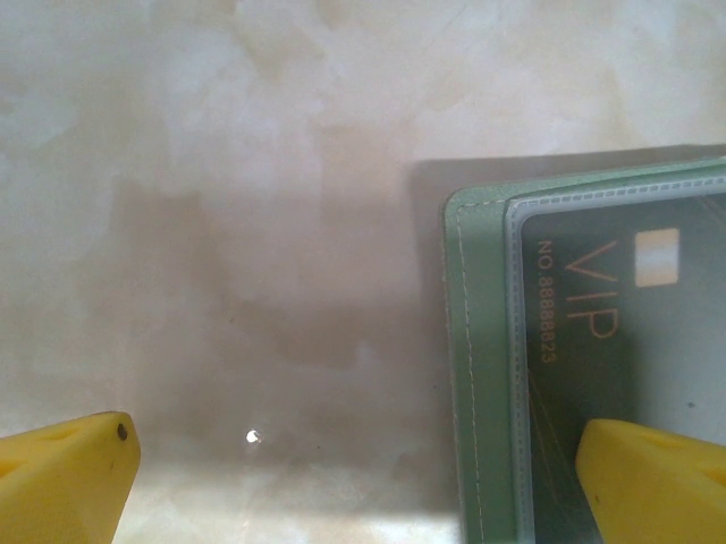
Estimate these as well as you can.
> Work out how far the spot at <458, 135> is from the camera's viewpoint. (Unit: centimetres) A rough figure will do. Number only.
9
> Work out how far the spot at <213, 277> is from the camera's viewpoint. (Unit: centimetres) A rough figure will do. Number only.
10
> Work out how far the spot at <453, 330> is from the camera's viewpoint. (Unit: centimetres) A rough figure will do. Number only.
9
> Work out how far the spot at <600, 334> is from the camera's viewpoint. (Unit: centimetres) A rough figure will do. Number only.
9
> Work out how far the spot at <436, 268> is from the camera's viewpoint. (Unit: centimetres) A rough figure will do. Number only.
10
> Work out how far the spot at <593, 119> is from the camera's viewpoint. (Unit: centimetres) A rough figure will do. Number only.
9
